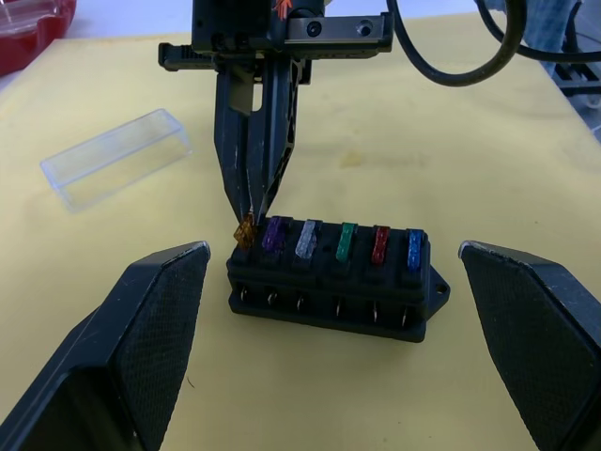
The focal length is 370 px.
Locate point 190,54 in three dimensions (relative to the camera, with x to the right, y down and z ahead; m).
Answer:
(-0.052, -0.080, 0.172)

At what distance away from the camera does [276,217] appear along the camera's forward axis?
0.581ft

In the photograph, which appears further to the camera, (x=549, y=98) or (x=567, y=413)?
(x=549, y=98)

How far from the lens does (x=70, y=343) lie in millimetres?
60

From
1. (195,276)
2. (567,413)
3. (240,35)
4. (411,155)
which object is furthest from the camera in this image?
(411,155)

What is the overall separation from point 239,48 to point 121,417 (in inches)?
5.33

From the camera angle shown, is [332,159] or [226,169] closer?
[226,169]

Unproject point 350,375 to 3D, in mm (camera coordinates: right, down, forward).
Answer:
(21, 63, 156)

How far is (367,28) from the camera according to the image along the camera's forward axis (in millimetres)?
145

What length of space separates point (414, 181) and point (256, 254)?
11.7 cm

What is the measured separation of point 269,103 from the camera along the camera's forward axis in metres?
0.16

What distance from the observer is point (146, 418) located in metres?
0.07

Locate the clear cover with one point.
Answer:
(117, 156)

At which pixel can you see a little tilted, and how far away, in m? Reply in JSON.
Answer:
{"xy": [244, 231], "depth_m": 0.171}

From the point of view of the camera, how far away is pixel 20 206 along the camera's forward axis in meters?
0.26

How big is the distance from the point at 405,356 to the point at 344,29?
13.7cm

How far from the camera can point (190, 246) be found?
0.09m

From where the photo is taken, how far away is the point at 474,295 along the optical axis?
0.322 feet
